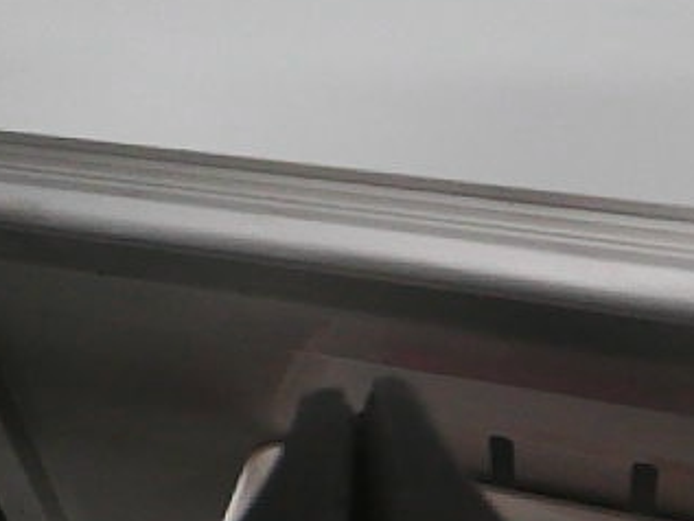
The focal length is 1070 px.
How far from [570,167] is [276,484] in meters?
0.12

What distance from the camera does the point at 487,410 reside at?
0.29 metres

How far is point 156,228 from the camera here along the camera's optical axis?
0.738 ft

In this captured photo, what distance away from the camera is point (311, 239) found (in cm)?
21.2

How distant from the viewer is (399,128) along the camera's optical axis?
20.8 cm

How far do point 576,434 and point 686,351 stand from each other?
95mm

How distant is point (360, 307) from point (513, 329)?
1.34 inches

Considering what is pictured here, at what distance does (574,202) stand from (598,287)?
1.6 cm

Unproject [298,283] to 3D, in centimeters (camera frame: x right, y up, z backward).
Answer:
(-1.0, -0.5, -22.9)

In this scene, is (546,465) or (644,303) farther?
(546,465)

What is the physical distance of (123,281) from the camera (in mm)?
265

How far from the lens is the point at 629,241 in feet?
0.63

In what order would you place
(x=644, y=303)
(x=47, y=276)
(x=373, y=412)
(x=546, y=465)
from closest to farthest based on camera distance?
(x=373, y=412), (x=644, y=303), (x=47, y=276), (x=546, y=465)

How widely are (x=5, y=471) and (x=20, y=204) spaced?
17.5 centimetres

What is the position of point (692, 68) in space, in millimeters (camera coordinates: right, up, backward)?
(63, 35, -192)

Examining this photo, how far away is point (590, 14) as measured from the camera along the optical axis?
197 millimetres

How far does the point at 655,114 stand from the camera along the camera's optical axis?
0.636 ft

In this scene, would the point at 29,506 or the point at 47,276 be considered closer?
the point at 47,276

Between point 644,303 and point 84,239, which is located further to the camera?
point 84,239

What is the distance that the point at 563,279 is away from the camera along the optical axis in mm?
196

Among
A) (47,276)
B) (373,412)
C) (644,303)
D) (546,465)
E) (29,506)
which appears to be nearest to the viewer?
(373,412)

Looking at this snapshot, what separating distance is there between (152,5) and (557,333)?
10.8 centimetres

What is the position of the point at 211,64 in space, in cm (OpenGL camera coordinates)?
(-2.8, 4.1, -22.0)
